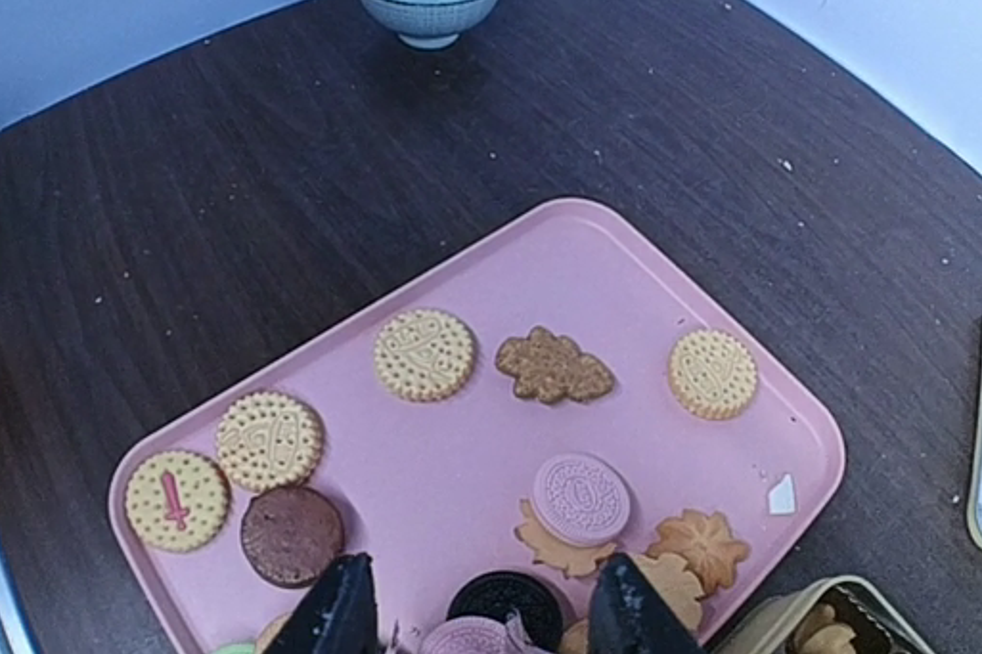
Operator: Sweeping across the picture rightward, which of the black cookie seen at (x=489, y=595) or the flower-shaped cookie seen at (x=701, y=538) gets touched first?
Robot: the black cookie
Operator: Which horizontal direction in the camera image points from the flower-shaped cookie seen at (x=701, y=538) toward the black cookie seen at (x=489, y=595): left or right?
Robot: left
